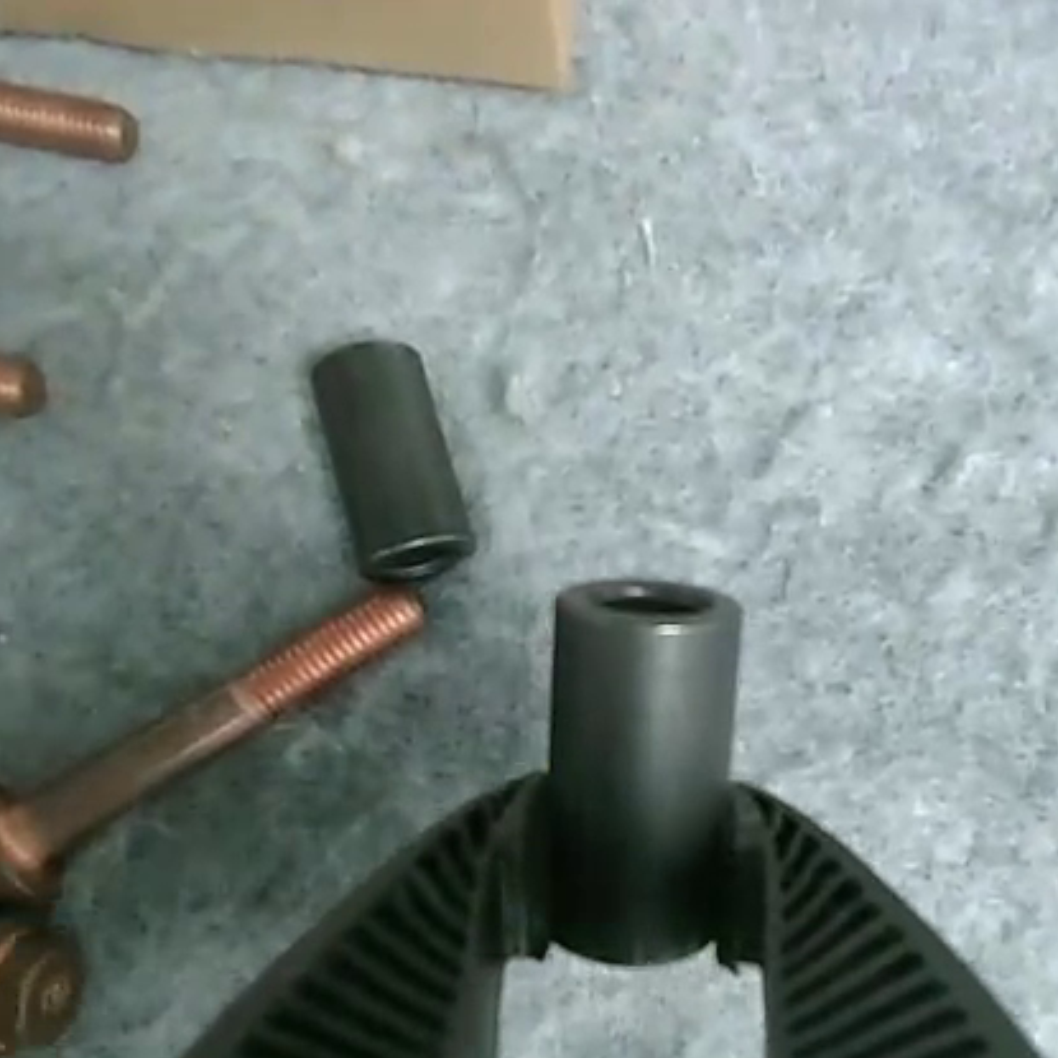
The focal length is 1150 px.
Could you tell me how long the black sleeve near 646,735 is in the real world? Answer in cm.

4.0 cm

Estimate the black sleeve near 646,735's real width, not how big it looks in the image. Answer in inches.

0.7 in

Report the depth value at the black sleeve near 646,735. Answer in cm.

11.4 cm

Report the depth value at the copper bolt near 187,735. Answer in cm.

16.7 cm

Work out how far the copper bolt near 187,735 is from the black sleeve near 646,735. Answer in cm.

8.7 cm

